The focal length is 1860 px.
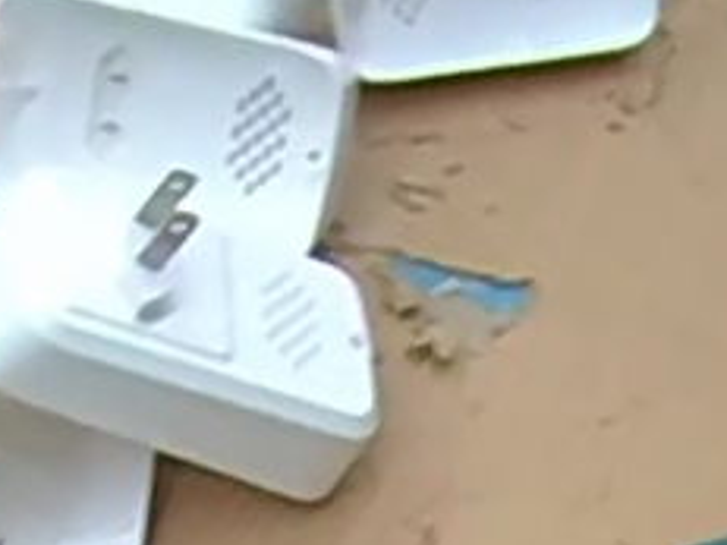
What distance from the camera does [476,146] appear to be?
0.513 metres

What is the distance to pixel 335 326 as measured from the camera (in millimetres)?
430

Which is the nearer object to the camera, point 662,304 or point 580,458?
point 580,458

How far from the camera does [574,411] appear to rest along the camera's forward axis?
0.456 metres

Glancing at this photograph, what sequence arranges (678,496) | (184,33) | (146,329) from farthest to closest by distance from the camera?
(184,33) > (678,496) > (146,329)

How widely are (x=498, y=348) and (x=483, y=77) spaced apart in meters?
0.089

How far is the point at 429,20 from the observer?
1.766 feet

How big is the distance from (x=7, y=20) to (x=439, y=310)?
0.134m

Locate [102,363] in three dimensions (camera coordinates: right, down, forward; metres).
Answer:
(-0.054, 0.019, 0.388)

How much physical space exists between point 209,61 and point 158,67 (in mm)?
15

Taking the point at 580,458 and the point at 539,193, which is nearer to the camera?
the point at 580,458

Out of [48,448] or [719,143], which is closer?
[48,448]

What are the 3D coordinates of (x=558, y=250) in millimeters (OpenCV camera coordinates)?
(52, -6, 488)

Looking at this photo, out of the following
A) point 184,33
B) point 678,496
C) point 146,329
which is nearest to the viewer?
point 146,329

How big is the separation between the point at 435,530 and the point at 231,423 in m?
0.060

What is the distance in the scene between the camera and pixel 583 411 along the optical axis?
0.456m

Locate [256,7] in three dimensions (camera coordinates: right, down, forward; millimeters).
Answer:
(-28, -68, 480)

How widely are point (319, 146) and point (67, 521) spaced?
4.53 inches

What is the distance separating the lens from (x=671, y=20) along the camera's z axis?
0.544 meters

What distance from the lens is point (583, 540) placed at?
42.9 cm

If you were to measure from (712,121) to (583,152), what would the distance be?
3.8cm

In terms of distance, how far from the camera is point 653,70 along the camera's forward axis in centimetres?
53.1

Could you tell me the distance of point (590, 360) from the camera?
47.1 cm
